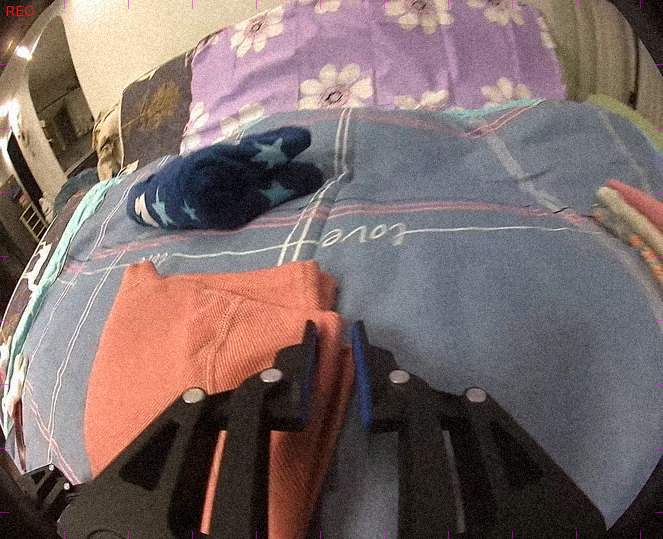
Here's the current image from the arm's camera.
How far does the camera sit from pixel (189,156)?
22.8 centimeters
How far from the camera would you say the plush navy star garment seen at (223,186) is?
22.6 centimeters
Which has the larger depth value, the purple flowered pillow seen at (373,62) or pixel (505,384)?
The purple flowered pillow seen at (373,62)
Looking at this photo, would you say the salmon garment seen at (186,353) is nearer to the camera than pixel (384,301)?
Yes
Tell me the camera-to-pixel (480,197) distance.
24.7 centimeters
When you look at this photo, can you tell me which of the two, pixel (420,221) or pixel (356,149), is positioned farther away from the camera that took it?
Pixel (356,149)
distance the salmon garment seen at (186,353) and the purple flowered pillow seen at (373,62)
85.8 centimeters
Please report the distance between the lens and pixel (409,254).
17.0 centimeters
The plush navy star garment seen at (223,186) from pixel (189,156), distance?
6.3 centimeters
